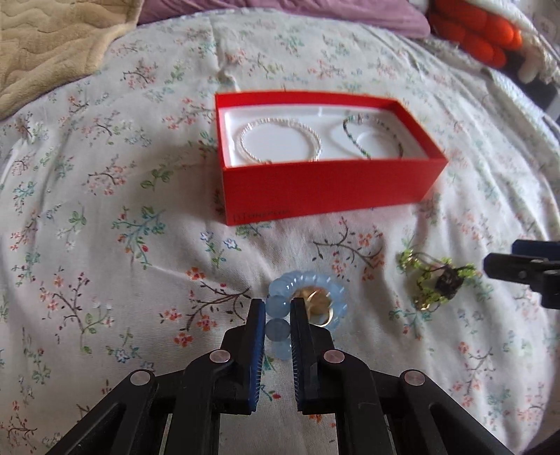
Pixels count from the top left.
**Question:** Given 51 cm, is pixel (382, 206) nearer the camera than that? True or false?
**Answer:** True

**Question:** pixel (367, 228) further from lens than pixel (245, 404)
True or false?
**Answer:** True

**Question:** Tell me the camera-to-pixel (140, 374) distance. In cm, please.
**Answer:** 6.4 cm

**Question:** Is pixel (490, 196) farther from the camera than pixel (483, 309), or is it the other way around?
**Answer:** Pixel (490, 196)

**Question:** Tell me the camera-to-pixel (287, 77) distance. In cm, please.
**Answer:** 29.0 cm

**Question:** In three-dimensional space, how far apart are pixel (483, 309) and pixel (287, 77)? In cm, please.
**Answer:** 34.5 cm

